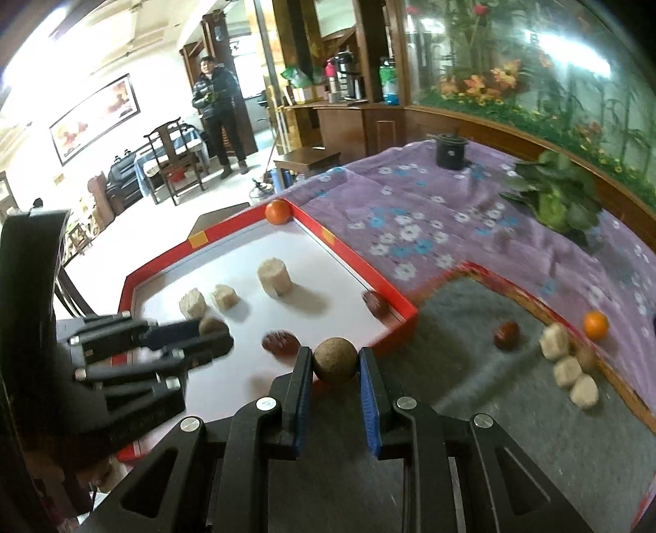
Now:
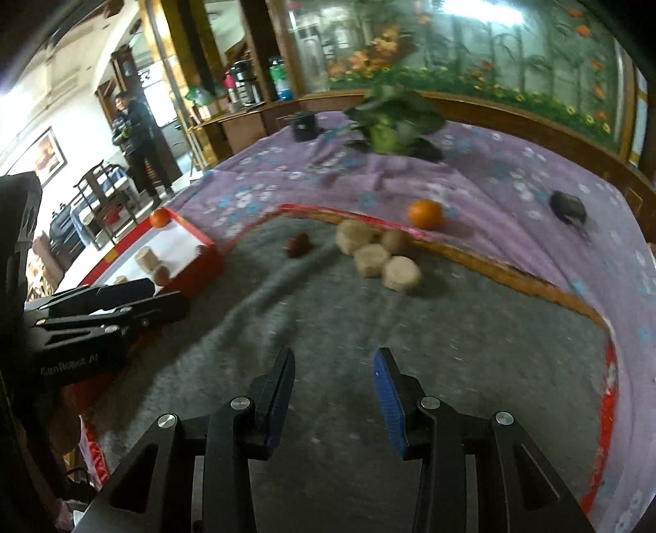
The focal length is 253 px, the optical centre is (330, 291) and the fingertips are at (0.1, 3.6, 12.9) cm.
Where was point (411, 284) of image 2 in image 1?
[590, 404]
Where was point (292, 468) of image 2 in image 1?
out of view
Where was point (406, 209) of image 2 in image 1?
[584, 316]
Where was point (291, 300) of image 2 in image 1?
[503, 403]
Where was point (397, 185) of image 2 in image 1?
[568, 276]
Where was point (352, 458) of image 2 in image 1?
out of view
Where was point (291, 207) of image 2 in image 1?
[482, 270]
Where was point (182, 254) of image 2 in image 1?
[333, 287]
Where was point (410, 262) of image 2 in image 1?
[593, 382]
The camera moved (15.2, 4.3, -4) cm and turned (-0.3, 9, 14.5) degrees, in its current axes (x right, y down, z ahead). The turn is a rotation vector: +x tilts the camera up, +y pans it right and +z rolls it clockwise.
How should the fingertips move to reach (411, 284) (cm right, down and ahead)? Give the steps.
In image 1: (590, 404)
Lens distortion: too large to triangulate
Depth by eye ≈ 17.7 cm
Right of the camera = (x - centre x) · depth / focal length = (411 - 330) · 17.7 / 253 = 5.7 cm
Down from the camera = (y - centre y) · depth / focal length = (284 - 291) · 17.7 / 253 = -0.5 cm
From the fingertips = (right, down, depth) - fingertips = (5.7, -0.5, 17.7) - (0.1, 3.6, 12.9) = (5.6, -4.1, 4.8) cm
Would closing now pinch that exact spot? no
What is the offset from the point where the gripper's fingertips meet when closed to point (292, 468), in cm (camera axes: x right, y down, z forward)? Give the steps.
In image 1: out of view, so can't triangulate
Depth by eye ≈ 12.3 cm
Right of the camera ≈ -2.3 cm
Down from the camera ≈ 10.6 cm
From the fingertips = (right, down, depth) - fingertips = (-2.3, 10.6, 12.3) - (0.1, 3.6, 12.9) = (-2.4, 7.0, -0.6) cm
Would closing now pinch that exact spot? no
